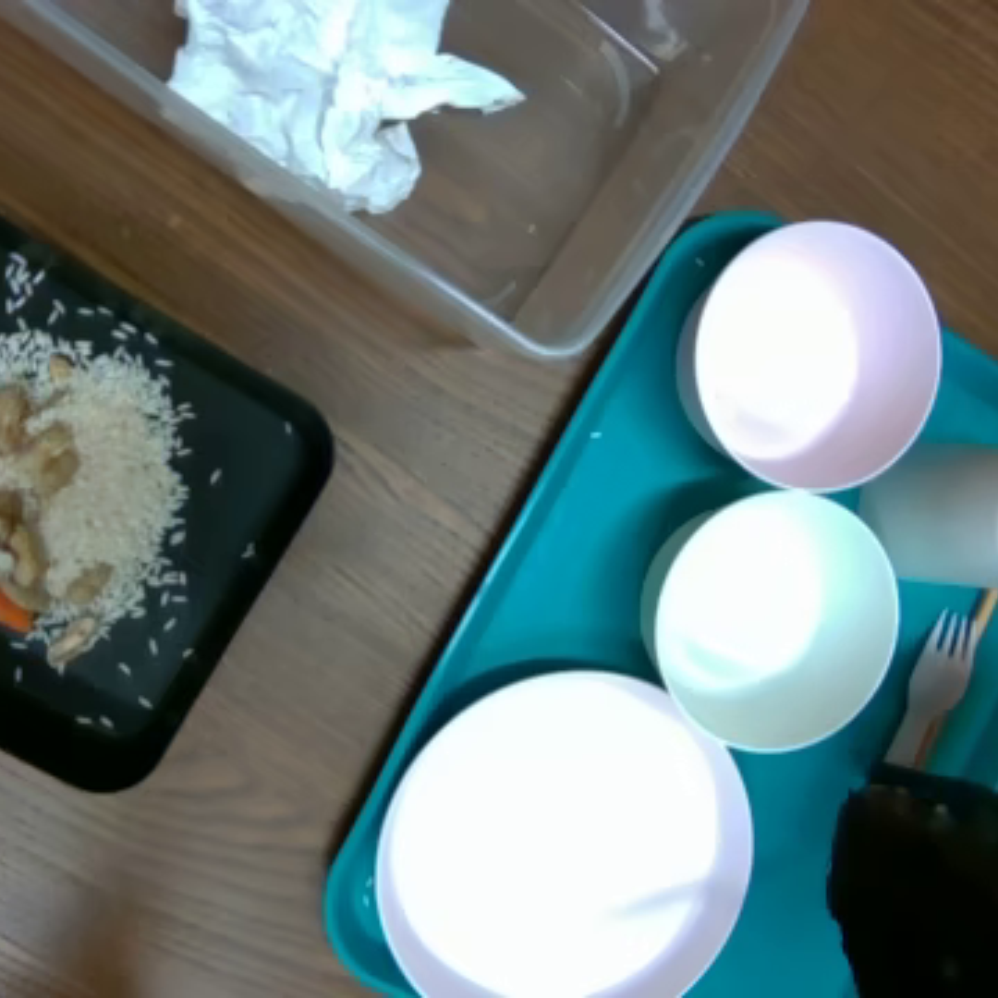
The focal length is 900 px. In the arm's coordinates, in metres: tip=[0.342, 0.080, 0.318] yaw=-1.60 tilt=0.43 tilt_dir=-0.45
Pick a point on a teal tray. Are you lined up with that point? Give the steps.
Teal tray: at (636, 475)
Going straight down, the gripper lands at: (274, 531)
Gap right in the picture ≈ 0.174 m
Gap up in the picture ≈ 0.026 m
Picture right, in the arm's axes = (cos(yaw), sin(yaw)) = (cos(-1.60), sin(-1.60)) = (-0.029, -1.000)
Picture up, in the arm's axes = (-sin(yaw), cos(yaw)) = (1.000, -0.029)
Move = gap right · picture right + gap up · picture up = 0.174 · (-0.029, -1.000) + 0.026 · (1.000, -0.029) = (0.021, -0.175) m
New position = tip + move = (0.342, 0.080) + (0.021, -0.175) = (0.363, -0.095) m
Length of the move = √(0.021² + (-0.175)²) = 0.176 m
Lined up (within 0.02 m)? 0.176 ≥ 0.02, so no
